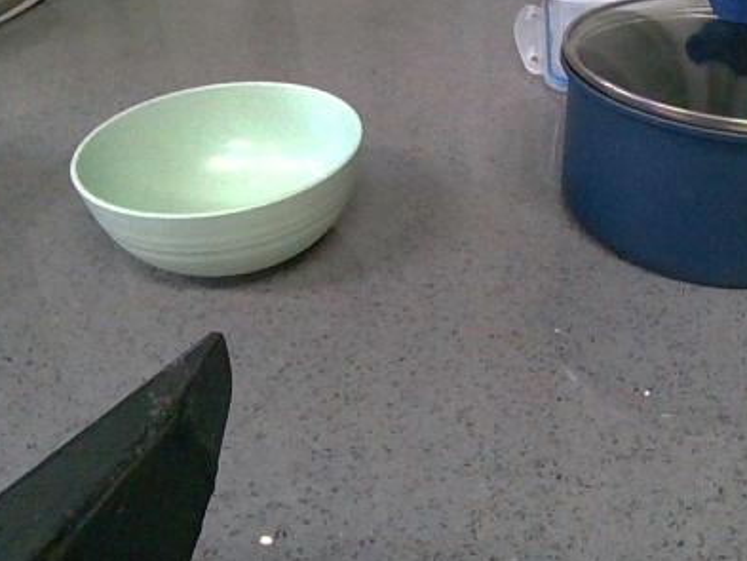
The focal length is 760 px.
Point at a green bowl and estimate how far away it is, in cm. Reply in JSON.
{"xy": [217, 179], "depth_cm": 41.9}
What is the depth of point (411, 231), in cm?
40.2
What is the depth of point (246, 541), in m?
0.248
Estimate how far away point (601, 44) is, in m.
0.383
